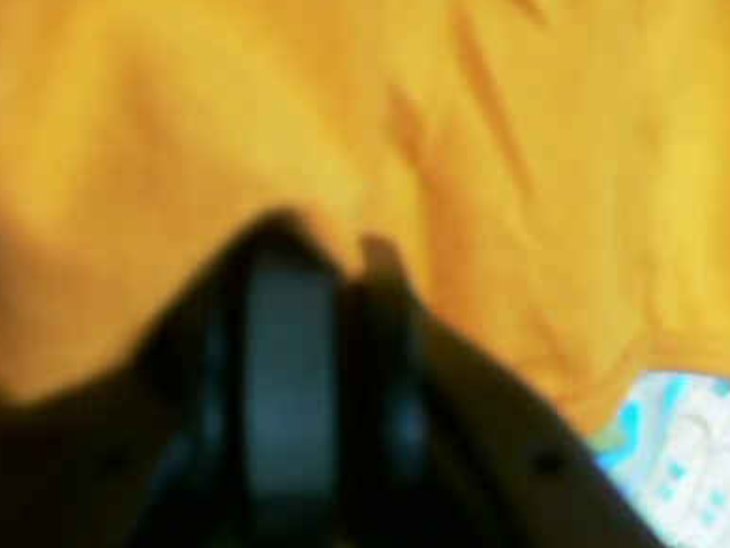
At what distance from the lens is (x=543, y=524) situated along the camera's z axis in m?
0.076

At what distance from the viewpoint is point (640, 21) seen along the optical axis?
164 millimetres

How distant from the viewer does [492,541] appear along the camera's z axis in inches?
3.09

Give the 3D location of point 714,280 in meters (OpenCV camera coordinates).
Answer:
(0.066, 0.002, 0.199)

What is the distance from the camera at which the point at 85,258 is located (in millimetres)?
99

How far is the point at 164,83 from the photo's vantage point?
0.101 meters

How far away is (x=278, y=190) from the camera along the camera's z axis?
109mm

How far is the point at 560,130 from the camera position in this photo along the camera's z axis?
0.151 metres

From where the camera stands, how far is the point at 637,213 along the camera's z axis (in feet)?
0.577

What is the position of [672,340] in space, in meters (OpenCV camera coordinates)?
(0.058, 0.013, 0.199)

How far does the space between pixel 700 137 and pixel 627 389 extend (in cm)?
4.6

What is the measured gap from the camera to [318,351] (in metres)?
0.096

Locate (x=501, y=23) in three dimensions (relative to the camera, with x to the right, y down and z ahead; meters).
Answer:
(0.018, -0.033, 0.144)

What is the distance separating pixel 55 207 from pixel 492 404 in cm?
4.5
